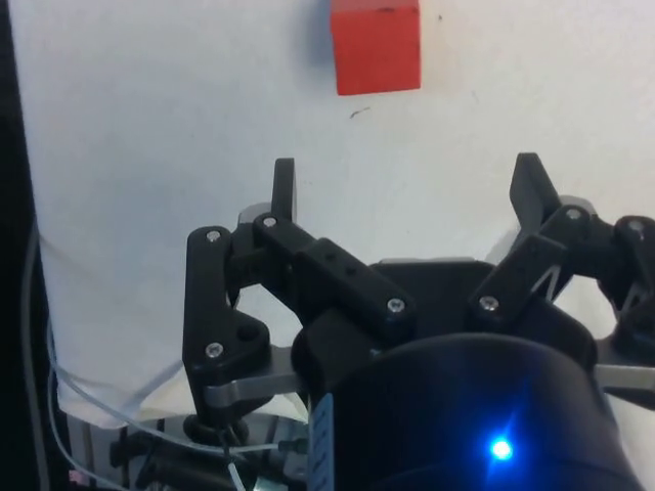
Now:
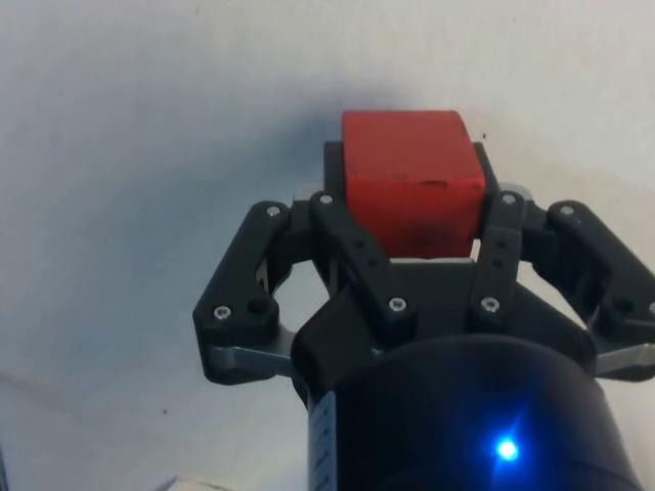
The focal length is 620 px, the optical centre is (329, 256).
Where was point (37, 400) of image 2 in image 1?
[84, 267]
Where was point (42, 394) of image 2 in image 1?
[88, 261]
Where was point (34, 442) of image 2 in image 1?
[80, 308]
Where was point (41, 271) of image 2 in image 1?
[89, 144]
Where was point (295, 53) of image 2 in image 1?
out of view
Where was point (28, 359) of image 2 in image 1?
[77, 227]
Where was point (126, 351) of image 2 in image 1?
[156, 220]
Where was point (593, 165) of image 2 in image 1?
[528, 42]
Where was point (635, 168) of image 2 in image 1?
[562, 45]
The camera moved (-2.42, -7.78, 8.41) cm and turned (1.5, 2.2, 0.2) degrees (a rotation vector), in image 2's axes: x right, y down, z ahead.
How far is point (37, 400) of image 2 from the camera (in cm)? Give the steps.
Match in image 1: (84, 267)
Lens distortion: small
Corrected for the turn = (84, 267) rotated by (-1.5, -2.2, -0.2) degrees = (56, 284)
Disparity in y = 284 - 400 = -116 px
Pixels from centre = 284 - 256 = 28 px
Depth = (focal length * move down - pixels from centre * move ahead) / disparity = (620 * (-7.78) - 28 * 8.41) / (-116) = (-4823.6 - 235.48) / (-116) = -5059.08 / (-116) = 43.6 cm
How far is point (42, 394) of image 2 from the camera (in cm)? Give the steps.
Match in image 1: (88, 261)
Lens distortion: small
Corrected for the turn = (88, 261) rotated by (-1.5, -2.2, -0.2) degrees = (60, 278)
Disparity in y = 278 - 394 = -116 px
Pixels from centre = 278 - 256 = 22 px
Depth = (focal length * move down - pixels from centre * move ahead) / disparity = (620 * (-7.78) - 22 * 8.41) / (-116) = (-4823.6 - 185.02) / (-116) = -5008.62 / (-116) = 43.2 cm
